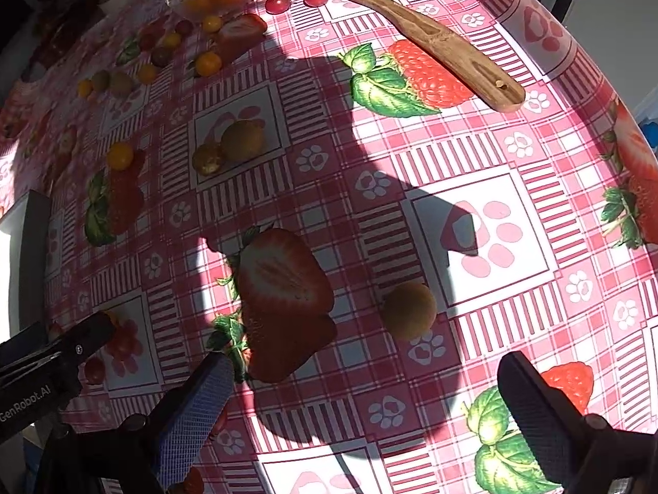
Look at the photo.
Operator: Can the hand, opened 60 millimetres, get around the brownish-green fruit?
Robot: Yes.
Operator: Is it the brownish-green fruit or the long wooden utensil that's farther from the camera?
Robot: The long wooden utensil.
